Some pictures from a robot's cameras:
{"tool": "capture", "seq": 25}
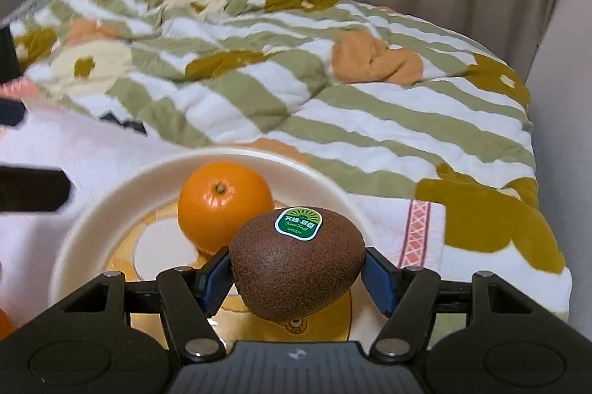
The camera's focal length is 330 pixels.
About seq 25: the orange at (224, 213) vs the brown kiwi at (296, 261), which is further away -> the orange
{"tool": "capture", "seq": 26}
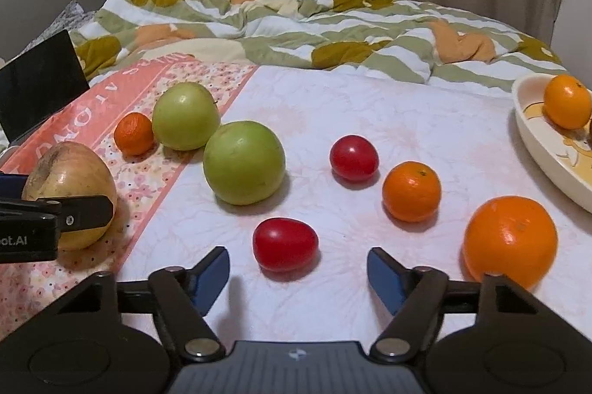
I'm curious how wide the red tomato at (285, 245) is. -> 0.035 metres
